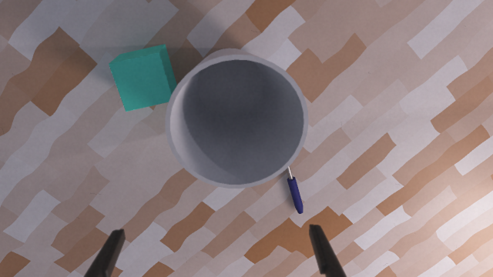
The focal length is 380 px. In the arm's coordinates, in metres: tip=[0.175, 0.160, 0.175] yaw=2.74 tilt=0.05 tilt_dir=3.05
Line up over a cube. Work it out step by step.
Cube: pixel (143, 77)
Spot straight below the gripper: (214, 97)
Gap right in the image ≈ -0.052 m
Gap up in the image ≈ 0.027 m
Image right, in the arm's axes = (cos(yaw), sin(yaw)) = (cos(2.74), sin(2.74)) = (-0.920, 0.391)
Image up, in the arm's axes = (-sin(yaw), cos(yaw)) = (-0.391, -0.920)
Move = gap right × image right + gap up × image up = -0.052 × (-0.920, 0.391) + 0.027 × (-0.391, -0.920) = (0.037, -0.045) m
New position = tip + move = (0.175, 0.160) + (0.037, -0.045) = (0.212, 0.115) m
Length of the move = √(0.037² + (-0.045)²) = 0.058 m
Lined up to begin with (within 0.02 m)? 0.058 ≥ 0.02, so no
